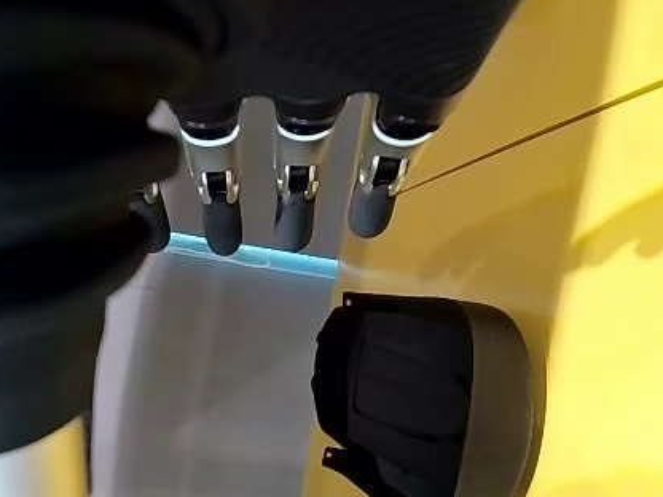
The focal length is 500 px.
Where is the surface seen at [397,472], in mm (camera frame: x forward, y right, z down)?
(427, 58, 195)

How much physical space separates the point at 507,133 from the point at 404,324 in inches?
6.74

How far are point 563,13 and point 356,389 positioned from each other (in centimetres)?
35.5

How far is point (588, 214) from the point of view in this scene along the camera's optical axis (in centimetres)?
31.9

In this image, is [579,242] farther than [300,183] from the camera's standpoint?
Yes

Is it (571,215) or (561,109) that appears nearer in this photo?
(571,215)

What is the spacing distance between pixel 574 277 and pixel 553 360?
0.166 ft

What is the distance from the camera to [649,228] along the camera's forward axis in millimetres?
281

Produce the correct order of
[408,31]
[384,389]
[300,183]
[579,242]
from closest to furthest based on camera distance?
[408,31] → [300,183] → [579,242] → [384,389]

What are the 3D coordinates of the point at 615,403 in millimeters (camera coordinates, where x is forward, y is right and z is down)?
(273, 147, 82)

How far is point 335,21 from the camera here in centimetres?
7.7

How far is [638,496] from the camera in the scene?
0.819 ft

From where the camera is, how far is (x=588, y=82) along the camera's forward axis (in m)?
0.342

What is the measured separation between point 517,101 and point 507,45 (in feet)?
0.179

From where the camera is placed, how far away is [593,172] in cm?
32.2

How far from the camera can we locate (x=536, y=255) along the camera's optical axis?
0.350 meters

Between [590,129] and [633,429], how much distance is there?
174mm

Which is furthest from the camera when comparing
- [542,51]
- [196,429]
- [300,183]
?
[196,429]

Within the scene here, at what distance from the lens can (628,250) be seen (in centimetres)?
28.8

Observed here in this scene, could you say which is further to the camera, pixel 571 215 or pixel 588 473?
pixel 571 215

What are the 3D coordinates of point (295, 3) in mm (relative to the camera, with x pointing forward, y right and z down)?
(72, -5, -32)

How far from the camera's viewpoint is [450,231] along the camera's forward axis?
453 millimetres

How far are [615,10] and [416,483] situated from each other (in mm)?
345
